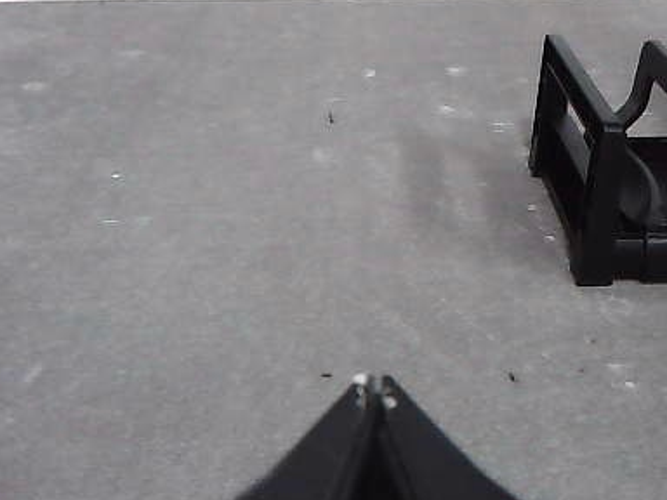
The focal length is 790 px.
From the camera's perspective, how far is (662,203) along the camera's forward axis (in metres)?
0.36

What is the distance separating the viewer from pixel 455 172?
44.7cm

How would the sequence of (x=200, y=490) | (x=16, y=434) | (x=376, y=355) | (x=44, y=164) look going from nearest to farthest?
(x=200, y=490) < (x=16, y=434) < (x=376, y=355) < (x=44, y=164)

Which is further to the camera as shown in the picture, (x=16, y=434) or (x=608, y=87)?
(x=608, y=87)

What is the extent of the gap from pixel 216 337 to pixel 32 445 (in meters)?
0.08

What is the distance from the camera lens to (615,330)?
12.88 inches

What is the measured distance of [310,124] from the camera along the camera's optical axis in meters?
0.51

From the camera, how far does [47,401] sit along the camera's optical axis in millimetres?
303

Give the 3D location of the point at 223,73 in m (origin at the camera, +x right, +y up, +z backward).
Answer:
(-0.080, 0.129, -0.582)

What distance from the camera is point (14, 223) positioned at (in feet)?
1.35

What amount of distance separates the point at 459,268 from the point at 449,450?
10.73 inches

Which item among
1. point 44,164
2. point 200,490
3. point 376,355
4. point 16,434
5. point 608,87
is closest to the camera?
point 200,490

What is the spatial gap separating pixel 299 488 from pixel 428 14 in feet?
2.13

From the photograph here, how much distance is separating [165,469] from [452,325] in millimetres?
130

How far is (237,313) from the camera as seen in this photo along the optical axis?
1.127ft

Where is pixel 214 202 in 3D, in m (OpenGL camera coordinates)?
(-0.063, 0.026, -0.424)

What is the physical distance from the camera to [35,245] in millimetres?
393

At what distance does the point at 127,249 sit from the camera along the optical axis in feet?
1.27

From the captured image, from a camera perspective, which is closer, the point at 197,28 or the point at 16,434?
the point at 16,434

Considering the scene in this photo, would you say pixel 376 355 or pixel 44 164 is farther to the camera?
pixel 44 164

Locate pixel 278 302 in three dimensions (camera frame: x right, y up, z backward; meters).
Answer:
(-0.024, -0.023, -0.349)

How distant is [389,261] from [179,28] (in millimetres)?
386

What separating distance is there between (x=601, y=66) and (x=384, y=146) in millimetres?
211
